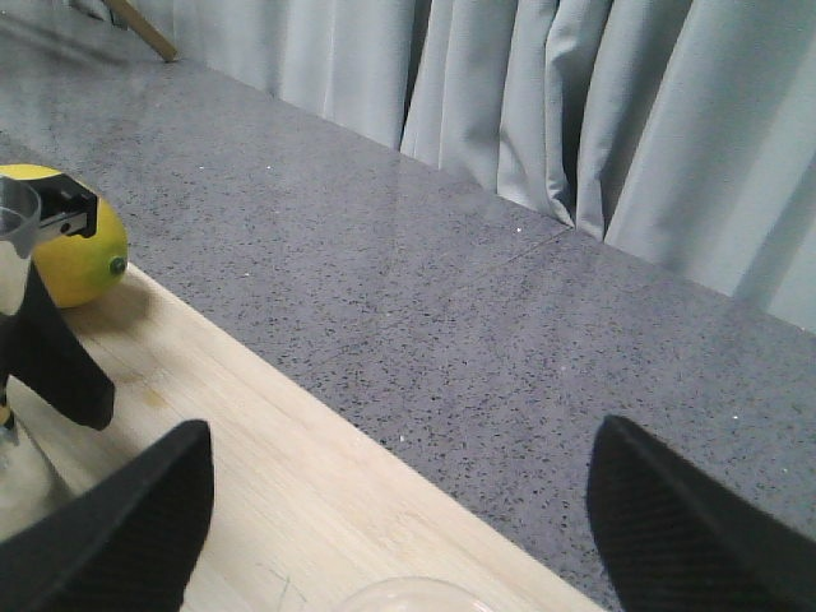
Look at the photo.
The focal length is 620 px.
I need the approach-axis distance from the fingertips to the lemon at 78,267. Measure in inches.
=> Something like 6.4in.
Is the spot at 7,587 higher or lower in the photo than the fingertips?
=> In the photo, the spot at 7,587 appears lower than the fingertips.
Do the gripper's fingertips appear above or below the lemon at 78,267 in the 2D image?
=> In the 2D image, the gripper's fingertips are below the lemon at 78,267.
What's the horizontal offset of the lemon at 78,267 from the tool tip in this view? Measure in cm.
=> 14.2cm left.
